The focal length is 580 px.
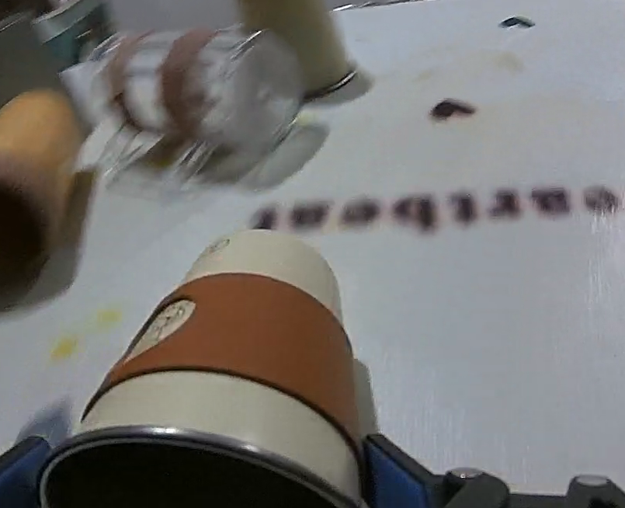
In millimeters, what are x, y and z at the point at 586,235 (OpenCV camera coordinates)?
(123, -10, 238)

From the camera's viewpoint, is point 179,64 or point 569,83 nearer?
point 179,64

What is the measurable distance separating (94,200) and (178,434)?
0.29 meters

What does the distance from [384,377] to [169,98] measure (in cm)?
20.5

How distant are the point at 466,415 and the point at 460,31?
0.35m

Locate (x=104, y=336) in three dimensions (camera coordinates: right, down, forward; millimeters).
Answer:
(-93, 37, 246)

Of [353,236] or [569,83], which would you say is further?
[569,83]

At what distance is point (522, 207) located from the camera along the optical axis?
260 millimetres

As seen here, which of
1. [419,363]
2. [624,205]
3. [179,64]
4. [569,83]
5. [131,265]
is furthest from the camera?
[569,83]

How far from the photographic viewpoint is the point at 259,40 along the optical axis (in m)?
0.31

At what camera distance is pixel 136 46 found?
0.34m

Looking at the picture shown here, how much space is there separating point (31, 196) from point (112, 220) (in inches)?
2.38

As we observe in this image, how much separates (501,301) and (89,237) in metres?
0.22

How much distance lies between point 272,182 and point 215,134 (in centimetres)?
4.3

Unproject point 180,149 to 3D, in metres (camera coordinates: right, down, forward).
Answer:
(-0.085, -0.070, 0.370)

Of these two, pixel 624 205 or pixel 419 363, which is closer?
pixel 419 363

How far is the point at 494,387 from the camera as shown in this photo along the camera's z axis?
0.625 feet

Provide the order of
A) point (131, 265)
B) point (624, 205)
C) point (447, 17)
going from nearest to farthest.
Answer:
point (624, 205) → point (131, 265) → point (447, 17)

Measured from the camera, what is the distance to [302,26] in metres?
0.37

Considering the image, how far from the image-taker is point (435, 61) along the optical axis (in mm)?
401

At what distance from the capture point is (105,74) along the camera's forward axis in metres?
0.34

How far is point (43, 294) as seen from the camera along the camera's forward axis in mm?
281

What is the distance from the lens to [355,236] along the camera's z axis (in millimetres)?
267
